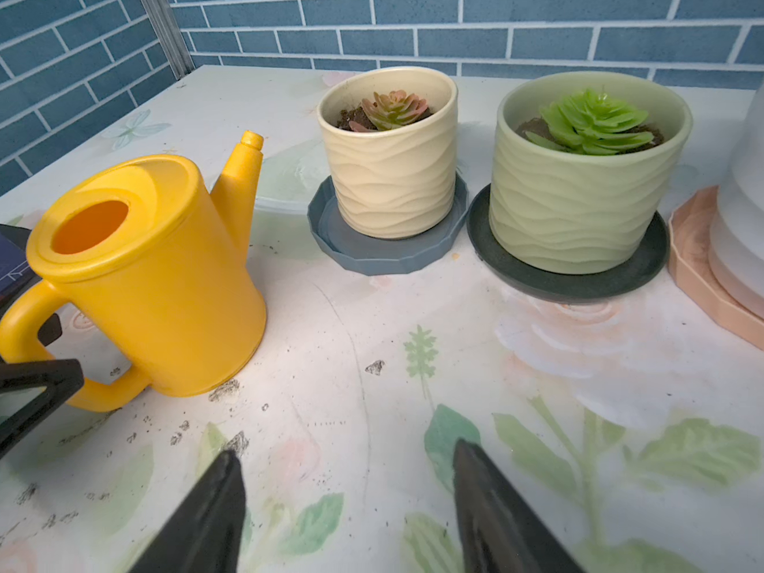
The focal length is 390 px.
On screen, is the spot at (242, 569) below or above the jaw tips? Below.
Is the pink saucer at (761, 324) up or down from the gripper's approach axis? Down.
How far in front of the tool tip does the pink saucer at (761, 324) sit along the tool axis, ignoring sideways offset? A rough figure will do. 11 cm.
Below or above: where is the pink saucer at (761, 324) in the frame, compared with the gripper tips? Above.
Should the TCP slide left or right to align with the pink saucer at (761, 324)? Right.
